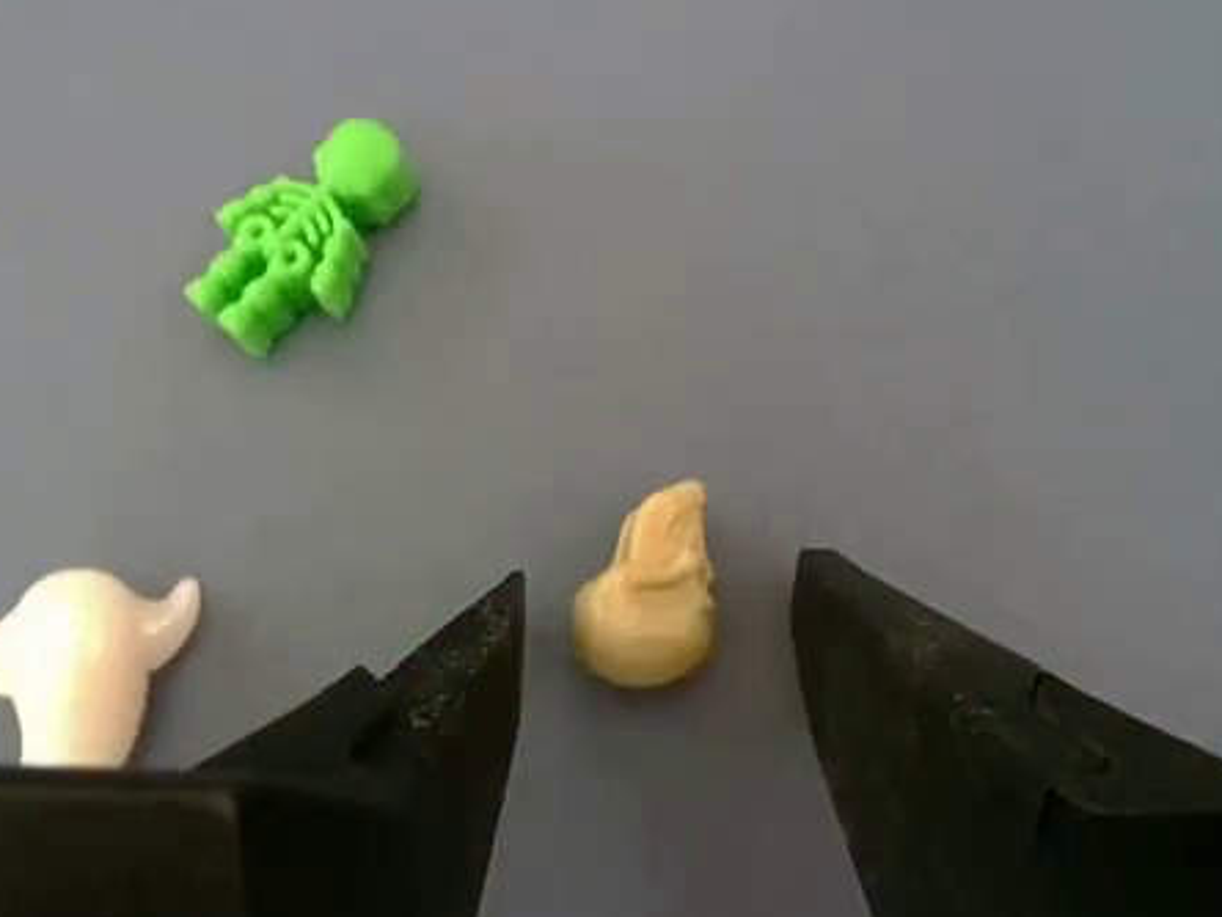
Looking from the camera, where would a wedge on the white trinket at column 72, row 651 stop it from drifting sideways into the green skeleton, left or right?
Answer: right
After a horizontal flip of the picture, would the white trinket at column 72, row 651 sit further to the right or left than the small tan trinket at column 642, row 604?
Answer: right
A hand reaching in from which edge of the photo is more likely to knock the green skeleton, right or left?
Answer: left
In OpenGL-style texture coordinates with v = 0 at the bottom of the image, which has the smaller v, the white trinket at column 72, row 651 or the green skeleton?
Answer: the white trinket
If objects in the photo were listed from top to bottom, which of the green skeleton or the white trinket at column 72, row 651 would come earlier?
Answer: the green skeleton
